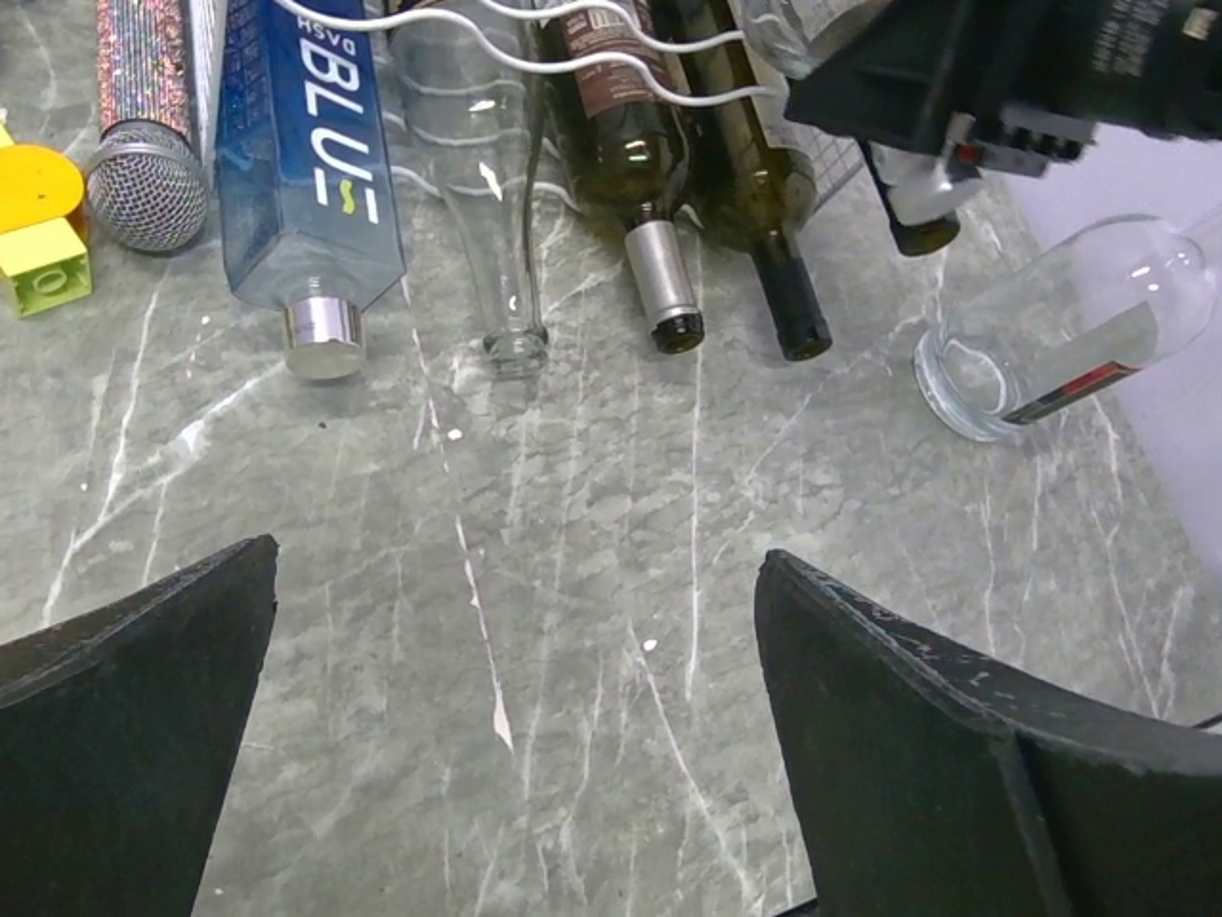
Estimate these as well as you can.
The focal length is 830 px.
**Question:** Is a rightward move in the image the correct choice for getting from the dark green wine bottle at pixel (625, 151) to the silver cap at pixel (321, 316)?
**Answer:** No.

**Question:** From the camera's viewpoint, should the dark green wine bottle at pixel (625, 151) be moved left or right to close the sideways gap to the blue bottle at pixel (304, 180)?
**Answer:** Left.

